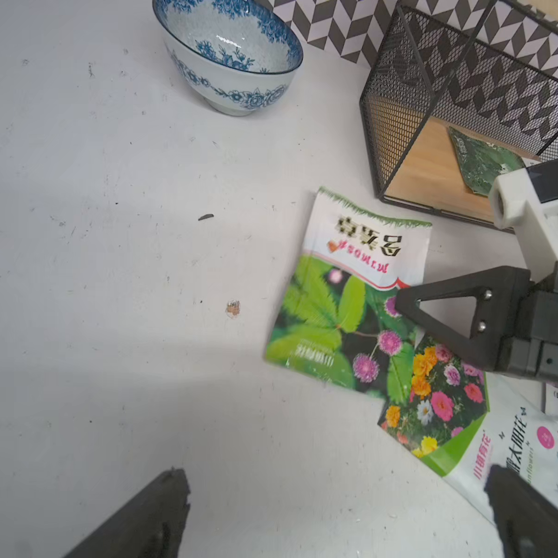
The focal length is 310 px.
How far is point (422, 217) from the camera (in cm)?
33.3
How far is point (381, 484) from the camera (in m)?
0.196
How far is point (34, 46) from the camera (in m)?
0.258
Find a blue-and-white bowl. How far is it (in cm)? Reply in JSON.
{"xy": [233, 47], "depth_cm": 30.4}
